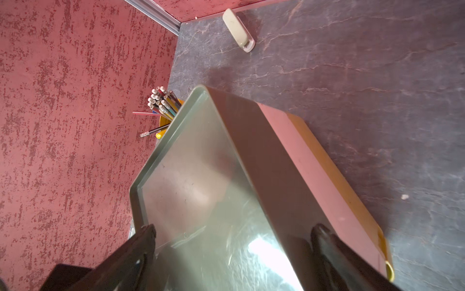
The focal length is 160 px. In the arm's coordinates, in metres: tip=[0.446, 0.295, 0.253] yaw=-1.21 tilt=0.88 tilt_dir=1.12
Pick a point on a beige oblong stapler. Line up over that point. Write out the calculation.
Beige oblong stapler: pixel (239, 30)
Going straight down, the gripper lands at: (255, 223)
Offset right in the picture ≈ -0.132 m
Offset up in the picture ≈ 0.311 m
Picture right, in the arm's axes = (cos(yaw), sin(yaw)) = (cos(-1.21), sin(-1.21)) = (0.353, -0.936)
Picture up, in the arm's axes = (-sin(yaw), cos(yaw)) = (0.936, 0.353)
Move = offset right × picture right + offset up × picture up = -0.132 × (0.353, -0.936) + 0.311 × (0.936, 0.353) = (0.245, 0.233) m
Goal = tip + move = (0.446, 0.295) + (0.245, 0.233) = (0.691, 0.528) m
Distance to move = √(0.245² + 0.233²) = 0.338 m
Lined up before moving (within 0.02 m)? 0.338 ≥ 0.02, so no
